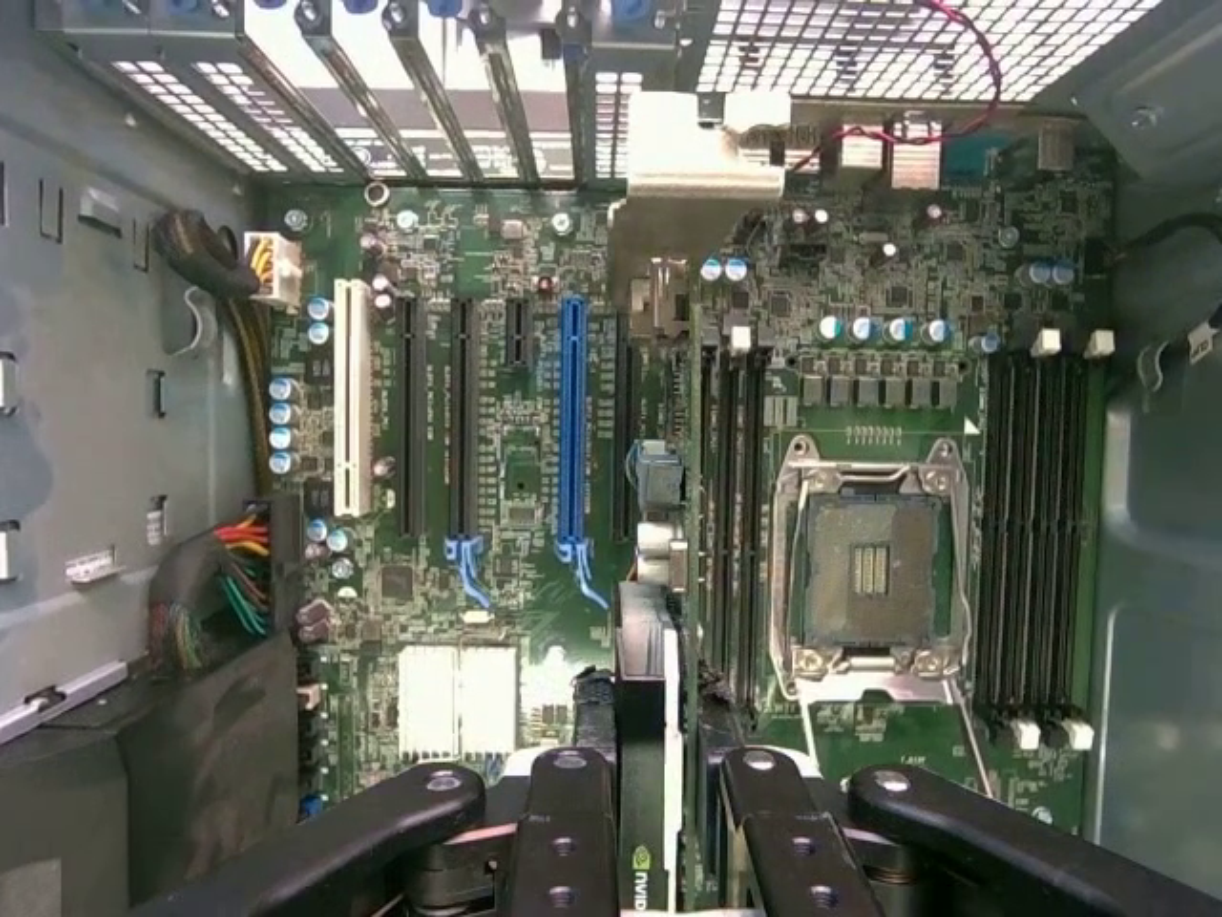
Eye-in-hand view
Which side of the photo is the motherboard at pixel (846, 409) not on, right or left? left
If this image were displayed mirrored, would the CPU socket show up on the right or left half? left
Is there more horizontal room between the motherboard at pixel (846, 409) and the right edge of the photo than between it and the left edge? no
